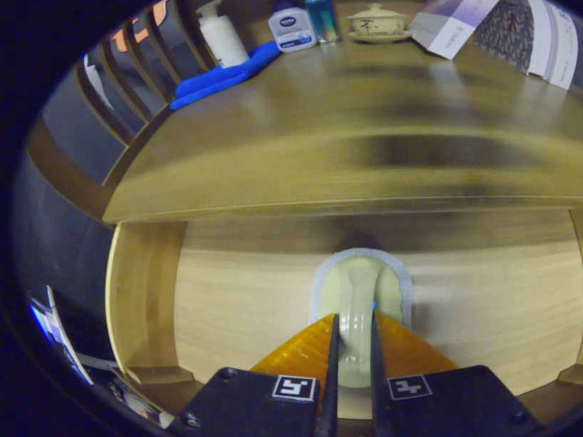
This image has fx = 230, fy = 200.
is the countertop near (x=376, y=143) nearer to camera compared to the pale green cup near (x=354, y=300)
Yes

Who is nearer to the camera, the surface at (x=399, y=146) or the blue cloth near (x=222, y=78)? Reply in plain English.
The nearer to the camera, of the surface at (x=399, y=146) and the blue cloth near (x=222, y=78), is the surface at (x=399, y=146).

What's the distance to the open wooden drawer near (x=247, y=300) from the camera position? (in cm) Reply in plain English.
The z-distance from the camera to the open wooden drawer near (x=247, y=300) is 22.0cm.

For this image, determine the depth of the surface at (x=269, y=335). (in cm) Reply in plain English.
The camera is separated from the surface at (x=269, y=335) by 19.6cm.

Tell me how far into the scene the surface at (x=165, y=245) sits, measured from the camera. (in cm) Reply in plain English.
The distance from the camera to the surface at (x=165, y=245) is 25.9cm.

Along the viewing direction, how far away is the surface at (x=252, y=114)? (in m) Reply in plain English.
The camera sees the surface at (x=252, y=114) at a depth of 0.152m.

